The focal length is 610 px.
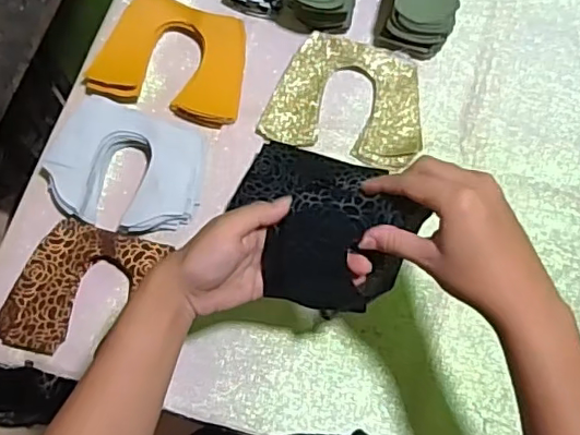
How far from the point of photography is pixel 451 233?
0.385 metres

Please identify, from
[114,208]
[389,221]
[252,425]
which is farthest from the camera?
[114,208]

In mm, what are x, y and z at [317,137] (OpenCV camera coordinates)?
(28, -84, 655)

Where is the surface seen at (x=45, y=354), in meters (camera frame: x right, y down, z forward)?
(-0.231, 0.130, 0.564)

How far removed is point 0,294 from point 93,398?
0.861 ft

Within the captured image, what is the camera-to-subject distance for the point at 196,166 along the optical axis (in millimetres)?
616

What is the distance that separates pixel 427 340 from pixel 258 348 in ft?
0.530

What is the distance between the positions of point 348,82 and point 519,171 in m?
0.200

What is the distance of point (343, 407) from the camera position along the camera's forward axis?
1.889 ft

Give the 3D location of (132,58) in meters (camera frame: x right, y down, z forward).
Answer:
(-0.174, -0.176, 0.666)

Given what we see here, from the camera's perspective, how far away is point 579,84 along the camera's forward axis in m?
0.695

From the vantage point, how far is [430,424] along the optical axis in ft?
1.890

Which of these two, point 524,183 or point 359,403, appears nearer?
point 359,403

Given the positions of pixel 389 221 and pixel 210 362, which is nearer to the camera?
pixel 389 221

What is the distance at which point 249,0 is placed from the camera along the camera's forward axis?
2.233 ft

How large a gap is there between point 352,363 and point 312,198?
0.211m

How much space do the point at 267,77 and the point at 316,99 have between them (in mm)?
61

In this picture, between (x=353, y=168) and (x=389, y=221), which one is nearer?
(x=389, y=221)

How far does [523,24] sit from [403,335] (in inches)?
15.08

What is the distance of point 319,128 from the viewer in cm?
66.0

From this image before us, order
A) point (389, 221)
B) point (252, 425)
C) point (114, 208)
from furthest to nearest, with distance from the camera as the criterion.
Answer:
point (114, 208)
point (252, 425)
point (389, 221)

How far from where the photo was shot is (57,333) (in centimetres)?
56.9

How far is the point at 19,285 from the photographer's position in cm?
57.5
